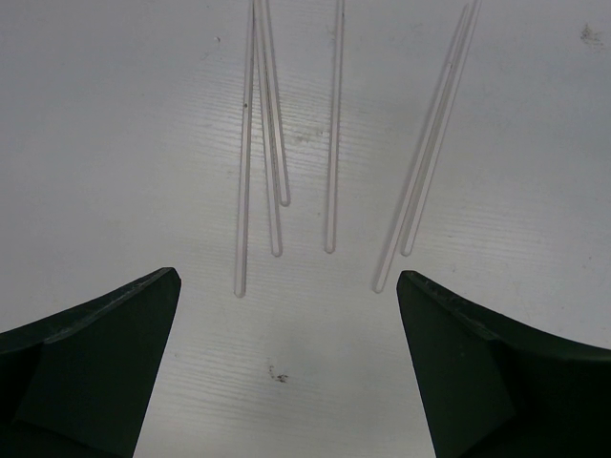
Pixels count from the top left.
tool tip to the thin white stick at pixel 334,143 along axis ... 15.4 cm
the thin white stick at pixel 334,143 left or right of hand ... Right
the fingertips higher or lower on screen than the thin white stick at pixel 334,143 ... Lower
